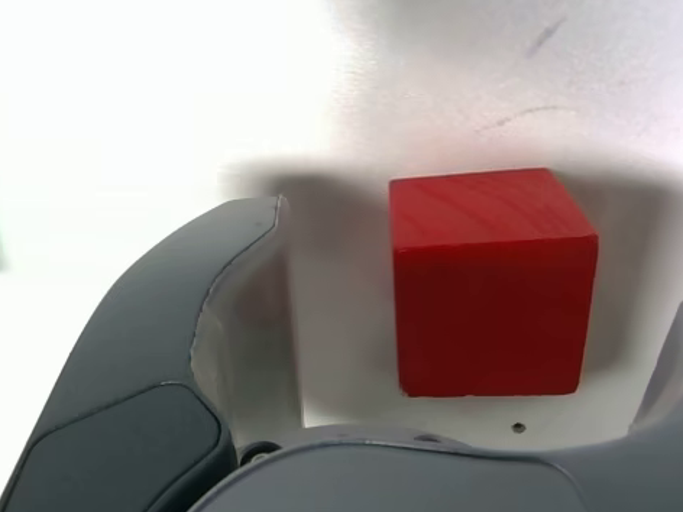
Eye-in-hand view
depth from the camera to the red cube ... 4.5 inches.
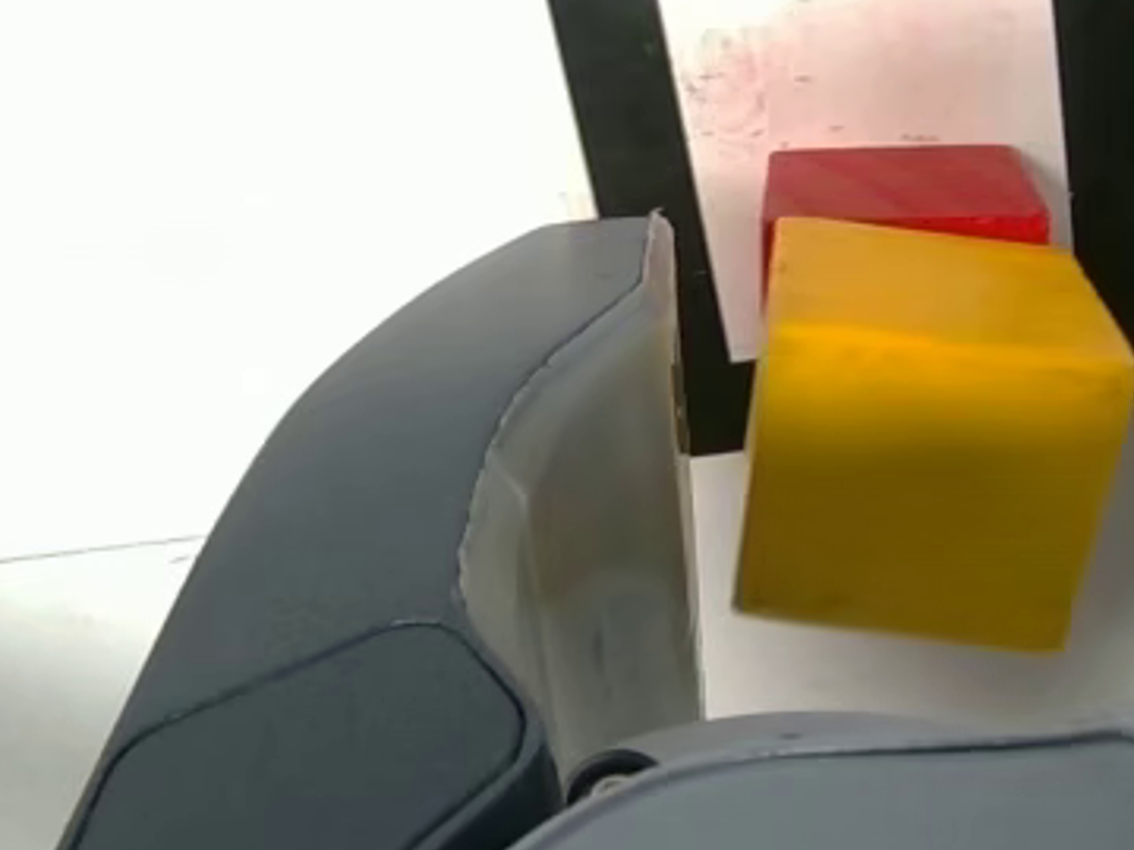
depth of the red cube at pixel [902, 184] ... 7.3 inches.
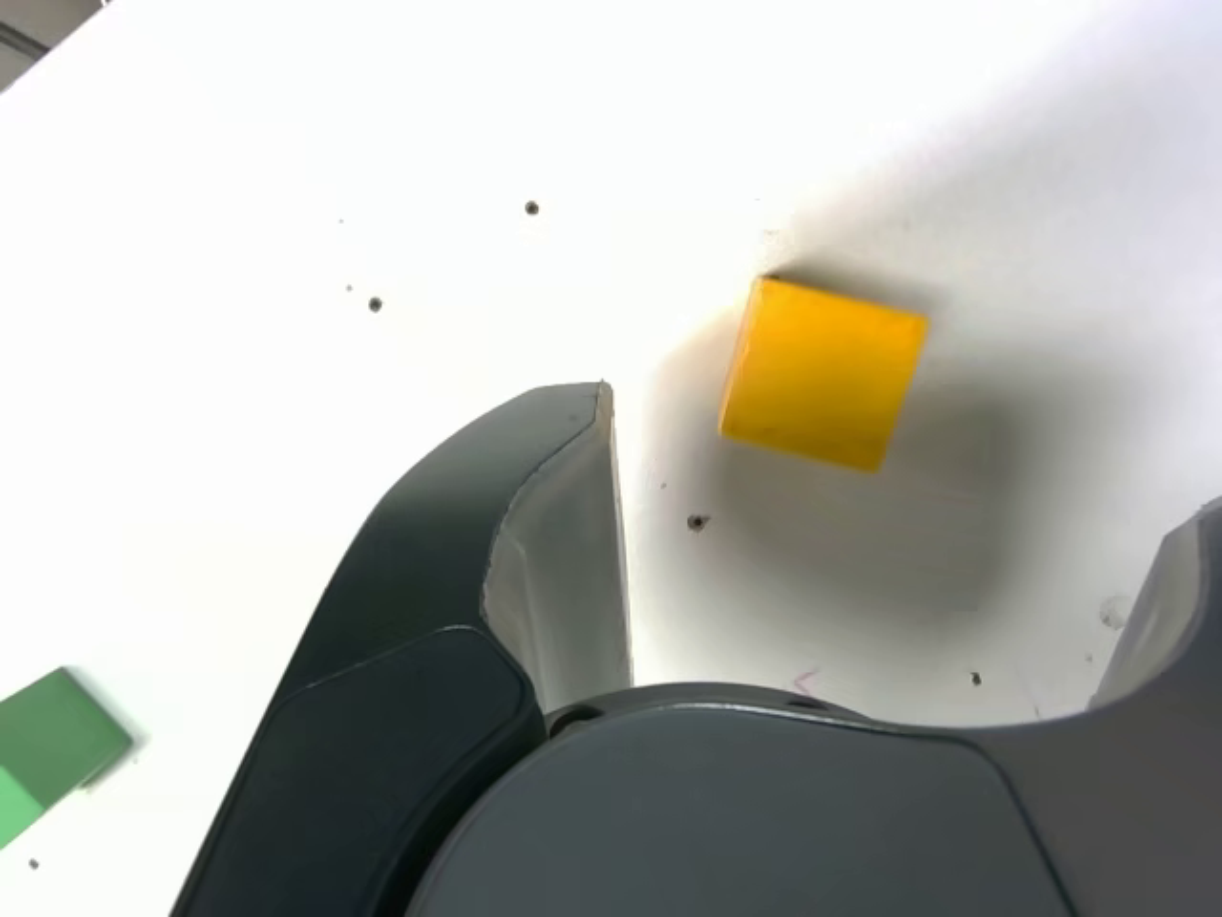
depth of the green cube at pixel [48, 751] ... 10.5 inches.
